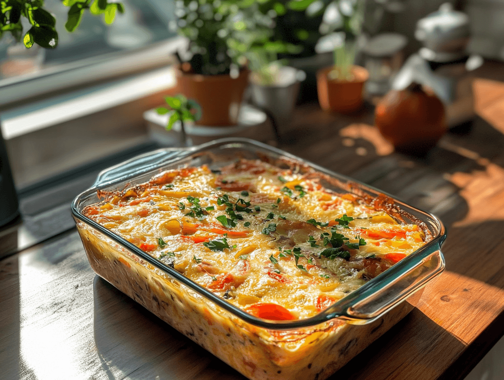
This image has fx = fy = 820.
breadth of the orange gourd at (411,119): 0.108 m.
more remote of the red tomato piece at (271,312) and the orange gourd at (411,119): The orange gourd.
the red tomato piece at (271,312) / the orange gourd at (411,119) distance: 0.575 m.
